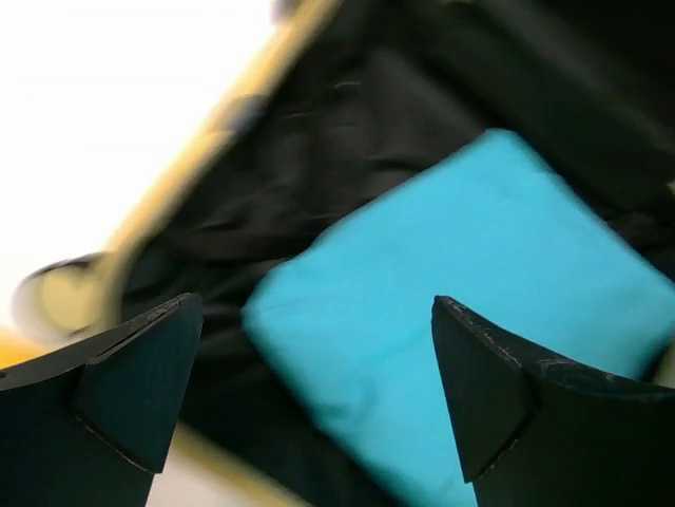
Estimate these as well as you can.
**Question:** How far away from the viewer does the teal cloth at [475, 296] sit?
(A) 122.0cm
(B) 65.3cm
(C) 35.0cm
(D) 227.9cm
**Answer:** C

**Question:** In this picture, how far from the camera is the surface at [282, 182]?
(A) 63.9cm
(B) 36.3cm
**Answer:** B

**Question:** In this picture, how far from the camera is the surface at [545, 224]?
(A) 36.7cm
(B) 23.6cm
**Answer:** A

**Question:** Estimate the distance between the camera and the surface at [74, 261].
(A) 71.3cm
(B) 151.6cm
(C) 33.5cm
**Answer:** C

